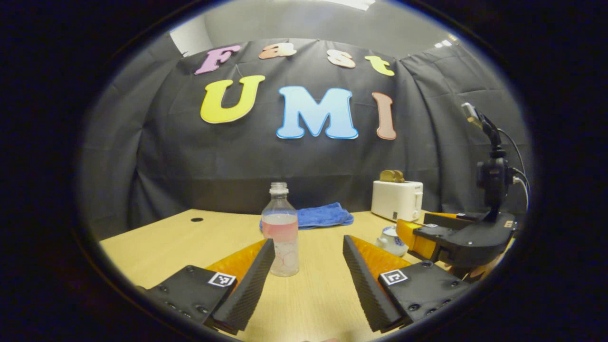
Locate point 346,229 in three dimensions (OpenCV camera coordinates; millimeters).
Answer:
(152, 229, 501)

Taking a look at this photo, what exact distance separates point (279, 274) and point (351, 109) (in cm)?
78.7

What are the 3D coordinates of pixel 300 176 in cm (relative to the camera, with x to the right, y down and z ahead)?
(-1.3, 1.6, 66.8)

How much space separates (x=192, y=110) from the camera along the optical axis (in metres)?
0.597

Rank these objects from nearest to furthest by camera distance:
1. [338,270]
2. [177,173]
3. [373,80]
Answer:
[338,270] → [177,173] → [373,80]

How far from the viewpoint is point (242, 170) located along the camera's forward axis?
0.646m

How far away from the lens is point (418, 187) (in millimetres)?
449

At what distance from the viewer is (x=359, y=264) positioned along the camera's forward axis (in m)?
0.086

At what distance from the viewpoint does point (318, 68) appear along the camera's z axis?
2.147 feet

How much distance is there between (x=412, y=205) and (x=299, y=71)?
89.3cm

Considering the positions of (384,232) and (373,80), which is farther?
(373,80)

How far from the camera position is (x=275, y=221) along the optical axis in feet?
0.756

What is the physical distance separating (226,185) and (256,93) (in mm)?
531

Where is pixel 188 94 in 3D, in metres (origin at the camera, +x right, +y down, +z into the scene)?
(-0.693, -0.543, 0.590)

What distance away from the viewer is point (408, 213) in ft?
1.467

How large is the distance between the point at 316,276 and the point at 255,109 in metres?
0.750

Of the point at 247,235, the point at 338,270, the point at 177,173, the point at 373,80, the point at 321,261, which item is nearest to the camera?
the point at 338,270

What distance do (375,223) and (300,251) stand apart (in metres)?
0.335

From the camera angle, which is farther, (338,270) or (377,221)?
(377,221)

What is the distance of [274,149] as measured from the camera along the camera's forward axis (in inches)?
25.66

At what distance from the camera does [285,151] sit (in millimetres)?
656

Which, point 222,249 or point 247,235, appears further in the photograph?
point 247,235

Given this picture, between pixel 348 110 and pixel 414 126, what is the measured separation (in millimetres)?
467
